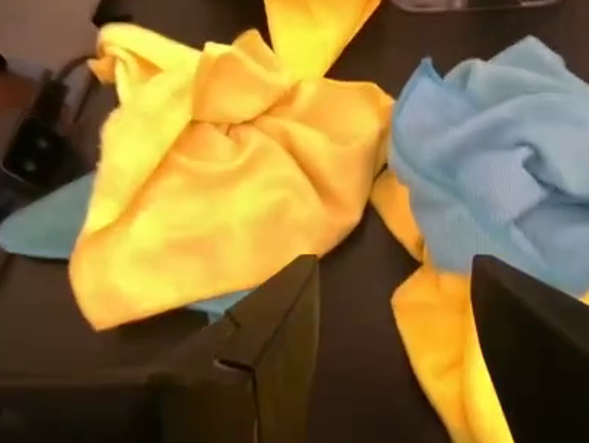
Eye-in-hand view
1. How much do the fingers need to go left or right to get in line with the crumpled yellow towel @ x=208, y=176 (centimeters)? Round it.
Something like 10 centimeters left.
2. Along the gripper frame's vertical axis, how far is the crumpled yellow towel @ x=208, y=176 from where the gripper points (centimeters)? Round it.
Move the gripper 3 centimeters down.
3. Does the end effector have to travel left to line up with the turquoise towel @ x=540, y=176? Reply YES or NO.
NO
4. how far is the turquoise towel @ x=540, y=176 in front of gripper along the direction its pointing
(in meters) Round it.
Roughly 0.15 meters.
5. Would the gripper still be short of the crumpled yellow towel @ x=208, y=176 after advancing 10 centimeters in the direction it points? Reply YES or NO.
YES
